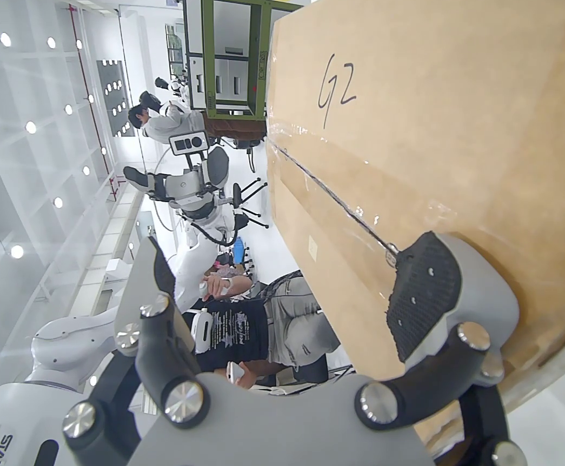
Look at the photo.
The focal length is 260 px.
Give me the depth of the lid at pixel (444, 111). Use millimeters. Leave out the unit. 89
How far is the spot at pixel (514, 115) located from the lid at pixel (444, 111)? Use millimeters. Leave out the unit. 26
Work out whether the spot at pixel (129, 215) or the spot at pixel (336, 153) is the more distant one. spot at pixel (129, 215)
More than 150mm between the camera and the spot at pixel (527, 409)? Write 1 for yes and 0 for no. 1
